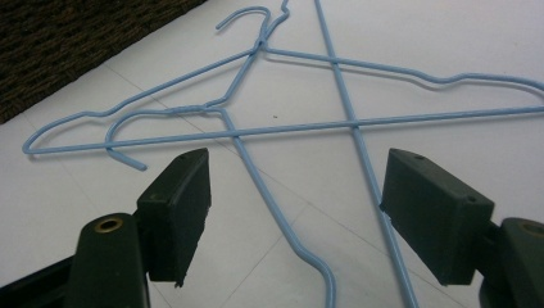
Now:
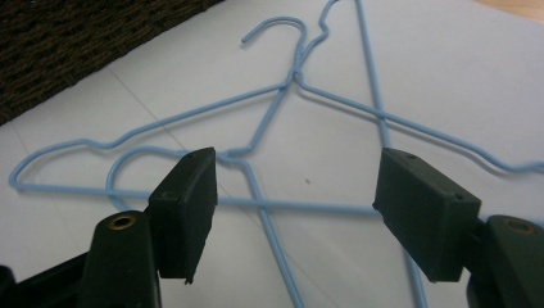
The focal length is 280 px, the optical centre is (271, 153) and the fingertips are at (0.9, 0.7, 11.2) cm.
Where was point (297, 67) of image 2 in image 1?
[263, 38]
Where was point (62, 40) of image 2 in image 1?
[64, 40]
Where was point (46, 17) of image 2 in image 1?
[51, 19]
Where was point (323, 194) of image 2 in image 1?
[289, 123]
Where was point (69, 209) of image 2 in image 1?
[74, 165]
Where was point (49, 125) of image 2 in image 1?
[55, 110]
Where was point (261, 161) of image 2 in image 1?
[235, 108]
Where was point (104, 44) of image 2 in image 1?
[100, 43]
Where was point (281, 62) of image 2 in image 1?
[250, 40]
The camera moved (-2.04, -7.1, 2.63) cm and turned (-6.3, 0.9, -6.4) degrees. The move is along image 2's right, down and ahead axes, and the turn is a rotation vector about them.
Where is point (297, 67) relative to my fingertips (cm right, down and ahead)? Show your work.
Same point in image 1: (263, 38)
Lens distortion: small
Corrected for the turn = (263, 38) rotated by (6.3, -0.9, 6.4) degrees = (273, 0)
Disparity in y = 0 − 67 = -67 px
Pixels from centre = 0 − 153 = -153 px
Depth = (focal length × move down − pixels from centre × move ahead) / disparity = (280 × (-7.1) − (-153) × 2.63) / (-67) = (-1988 − (-402.39)) / (-67) = -1585.61 / (-67) = 23.7 cm
Right of the camera = (x − centre x) × depth / focal length = (297 − 271) × 23.7 / 280 = 2.2 cm
Down from the camera = (y − centre y) × depth / focal length = (67 − 153) × 23.7 / 280 = -7.3 cm
Offset = (right, down, depth) − fingertips = (2.2, -7.3, 23.7) − (0.9, 0.7, 11.2) = (1.3, -8.0, 12.5) cm
Between the fingers? no
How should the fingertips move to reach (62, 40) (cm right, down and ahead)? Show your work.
Same point in image 1: (64, 40)
Lens distortion: small
Corrected for the turn = (64, 40) rotated by (6.3, -0.9, 6.4) degrees = (61, -24)
Disparity in y = -24 − 40 = -64 px
Pixels from centre = -24 − 153 = -177 px
Depth = (focal length × move down − pixels from centre × move ahead) / disparity = (280 × (-7.1) − (-177) × 2.63) / (-64) = (-1988 − (-465.51)) / (-64) = -1522.49 / (-64) = 23.8 cm
Right of the camera ≈ -18.0 cm
Down from the camera ≈ -9.7 cm
Offset = (right, down, depth) − fingertips = (-18.0, -9.7, 23.8) − (0.9, 0.7, 11.2) = (-18.9, -10.4, 12.6) cm
Between the fingers? no
